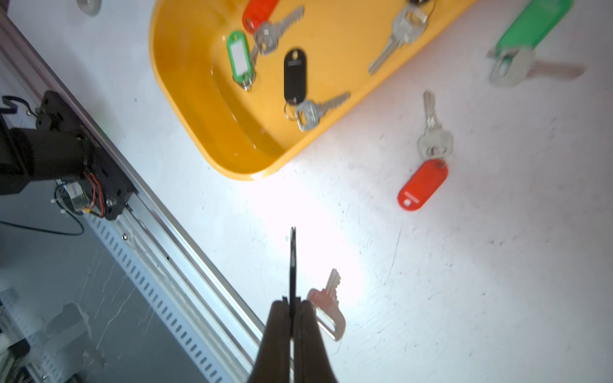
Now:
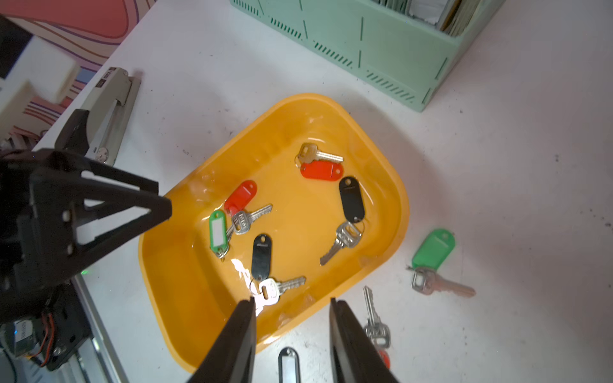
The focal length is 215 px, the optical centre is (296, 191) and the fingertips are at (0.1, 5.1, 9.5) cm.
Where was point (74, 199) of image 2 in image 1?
out of view
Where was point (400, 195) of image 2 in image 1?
out of view
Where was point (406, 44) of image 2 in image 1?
out of view
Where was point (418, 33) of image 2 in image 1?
out of view
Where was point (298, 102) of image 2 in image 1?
out of view
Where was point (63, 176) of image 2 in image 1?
out of view
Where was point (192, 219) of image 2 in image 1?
[206, 49]
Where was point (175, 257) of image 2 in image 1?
[196, 87]
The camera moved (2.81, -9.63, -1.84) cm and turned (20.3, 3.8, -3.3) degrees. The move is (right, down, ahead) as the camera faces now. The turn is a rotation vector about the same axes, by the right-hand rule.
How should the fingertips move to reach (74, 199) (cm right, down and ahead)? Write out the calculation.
Match in image 1: out of view, so can't triangulate
Depth ≈ 13.5 cm
Right of the camera = (x - centre x) * depth / focal length = (74 - 296) * 13.5 / 215 = -13.9 cm
Down from the camera = (y - centre y) * depth / focal length = (199 - 191) * 13.5 / 215 = 0.5 cm
Offset = (right, down, depth) - fingertips = (-13.9, 0.5, 13.5) - (0.1, 5.1, 9.5) = (-14.0, -4.6, 4.0) cm
Between the fingers? no
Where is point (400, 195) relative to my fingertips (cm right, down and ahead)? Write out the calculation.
Match in image 1: out of view, so can't triangulate
Depth ≈ 17.1 cm
Right of the camera = (x - centre x) * depth / focal length = (400 - 296) * 17.1 / 215 = 8.3 cm
Down from the camera = (y - centre y) * depth / focal length = (195 - 191) * 17.1 / 215 = 0.3 cm
Offset = (right, down, depth) - fingertips = (8.3, 0.3, 17.1) - (0.1, 5.1, 9.5) = (8.2, -4.8, 7.6) cm
Between the fingers? no
